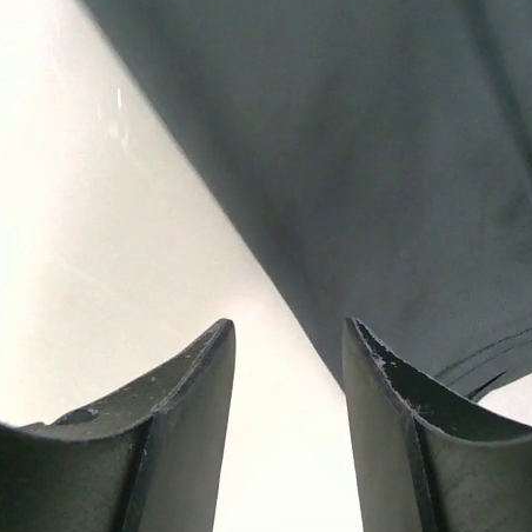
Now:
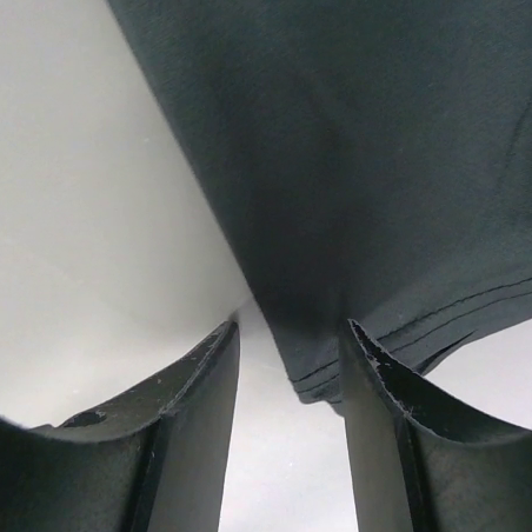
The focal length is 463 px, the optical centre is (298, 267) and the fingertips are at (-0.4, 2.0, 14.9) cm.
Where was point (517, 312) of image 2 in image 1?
[530, 356]
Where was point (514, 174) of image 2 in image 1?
[489, 255]
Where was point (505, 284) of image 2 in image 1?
[510, 335]
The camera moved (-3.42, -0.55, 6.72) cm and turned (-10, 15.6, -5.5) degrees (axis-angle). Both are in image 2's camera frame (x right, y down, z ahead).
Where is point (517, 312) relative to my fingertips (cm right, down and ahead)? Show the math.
In image 1: (530, 356)
Lens distortion: small
Corrected for the turn = (530, 356) rotated by (10, -15.6, 5.5) degrees = (380, 283)
Parallax in x = 380 - 517 = -137 px
Pixels from centre = 380 - 298 = 82 px
Depth = (focal length * move right - pixels from centre * move ahead) / parallax = (463 * (-3.42) - 82 * 6.72) / (-137) = (-1583.46 - 551.04) / (-137) = -2134.5 / (-137) = 15.6 cm
Right of the camera = (x - centre x) * depth / focal length = (517 - 298) * 15.6 / 463 = 7.4 cm
Down from the camera = (y - centre y) * depth / focal length = (312 - 267) * 15.6 / 463 = 1.5 cm
From the fingertips = (right, down, depth) - fingertips = (7.4, 1.5, 15.6) - (-0.4, 2.0, 14.9) = (7.8, -0.5, 0.7) cm
Would closing now pinch that exact spot? no
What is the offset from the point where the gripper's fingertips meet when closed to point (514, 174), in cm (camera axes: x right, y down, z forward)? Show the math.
In image 1: (489, 255)
Lens distortion: small
Corrected for the turn = (489, 255) rotated by (10, -15.6, 5.5) degrees = (359, 188)
Parallax in x = 359 - 514 = -155 px
Pixels from centre = 359 - 298 = 61 px
Depth = (focal length * move right - pixels from centre * move ahead) / parallax = (463 * (-3.42) - 61 * 6.72) / (-155) = (-1583.46 - 409.92) / (-155) = -1993.38 / (-155) = 12.9 cm
Right of the camera = (x - centre x) * depth / focal length = (514 - 298) * 12.9 / 463 = 6.0 cm
Down from the camera = (y - centre y) * depth / focal length = (174 - 267) * 12.9 / 463 = -2.6 cm
From the fingertips = (right, down, depth) - fingertips = (6.0, -2.6, 12.9) - (-0.4, 2.0, 14.9) = (6.4, -4.6, -2.0) cm
Would closing now pinch that exact spot? no
